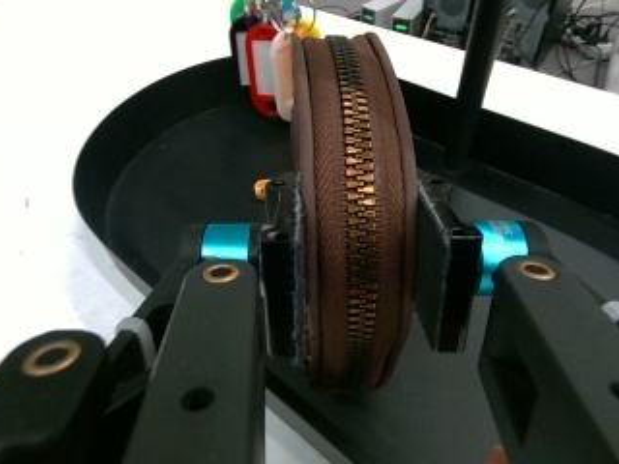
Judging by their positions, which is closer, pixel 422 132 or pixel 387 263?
pixel 387 263

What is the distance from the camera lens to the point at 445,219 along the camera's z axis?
8.4cm

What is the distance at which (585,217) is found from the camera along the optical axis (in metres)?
0.18

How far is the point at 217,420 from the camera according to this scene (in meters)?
0.04

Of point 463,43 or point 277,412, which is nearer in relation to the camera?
point 277,412

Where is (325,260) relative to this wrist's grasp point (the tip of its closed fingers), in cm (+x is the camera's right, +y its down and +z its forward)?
(-0.8, 0.0, -2.2)

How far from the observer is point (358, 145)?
0.09 metres

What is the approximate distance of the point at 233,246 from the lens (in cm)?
8.7

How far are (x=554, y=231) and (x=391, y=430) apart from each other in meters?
0.11

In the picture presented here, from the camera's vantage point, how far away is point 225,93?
250 millimetres

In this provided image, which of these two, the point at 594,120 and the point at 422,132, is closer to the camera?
the point at 422,132

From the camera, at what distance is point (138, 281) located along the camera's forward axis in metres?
0.15

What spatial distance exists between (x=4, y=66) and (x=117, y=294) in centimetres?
25.8

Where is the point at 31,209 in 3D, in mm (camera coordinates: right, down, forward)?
(-139, -11, 213)

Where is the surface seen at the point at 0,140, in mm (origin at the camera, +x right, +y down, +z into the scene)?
(-185, -55, 256)

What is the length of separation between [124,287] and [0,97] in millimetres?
209

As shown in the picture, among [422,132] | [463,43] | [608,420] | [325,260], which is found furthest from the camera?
[463,43]

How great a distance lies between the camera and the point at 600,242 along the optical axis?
0.17m

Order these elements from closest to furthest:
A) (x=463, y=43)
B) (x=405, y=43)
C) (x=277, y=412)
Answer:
(x=277, y=412)
(x=405, y=43)
(x=463, y=43)

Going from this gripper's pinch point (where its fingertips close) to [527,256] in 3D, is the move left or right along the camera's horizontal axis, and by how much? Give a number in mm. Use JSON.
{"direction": "right", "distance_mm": 29}

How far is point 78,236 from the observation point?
0.20m

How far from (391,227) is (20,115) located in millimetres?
284

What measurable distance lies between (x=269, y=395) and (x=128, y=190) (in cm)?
14.1

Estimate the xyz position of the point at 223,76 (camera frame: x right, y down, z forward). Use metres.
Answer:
(-0.049, -0.090, 0.243)

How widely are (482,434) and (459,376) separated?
0.02 meters

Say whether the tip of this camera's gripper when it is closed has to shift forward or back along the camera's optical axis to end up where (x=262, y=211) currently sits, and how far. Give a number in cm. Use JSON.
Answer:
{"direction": "forward", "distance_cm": 8.7}

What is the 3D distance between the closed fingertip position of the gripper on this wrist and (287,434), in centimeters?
6.5
